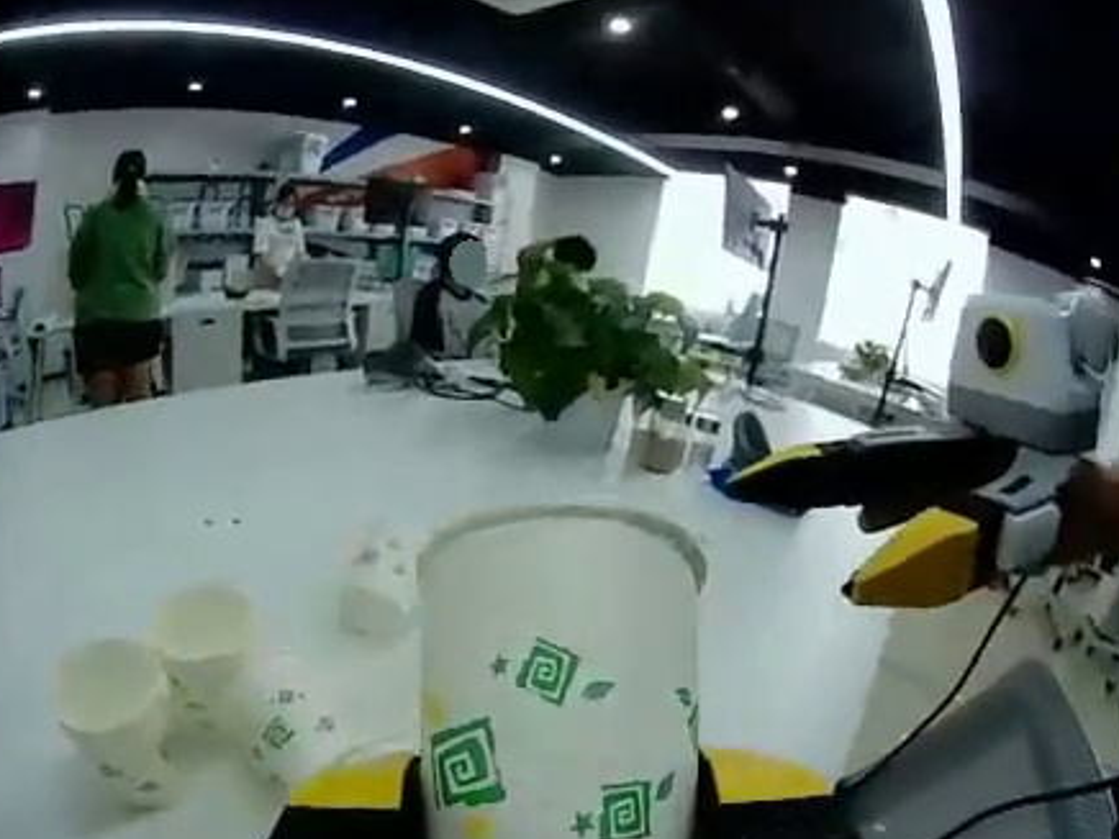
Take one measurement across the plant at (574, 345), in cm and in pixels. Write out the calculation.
Actual size: about 38.6 cm
Edges: (483, 316), (707, 389)
Apparent size = sqrt((707 - 483)^2 + (389 - 316)^2) = 236 px
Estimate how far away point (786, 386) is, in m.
3.326
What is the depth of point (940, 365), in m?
3.957
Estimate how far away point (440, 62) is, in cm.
310.7
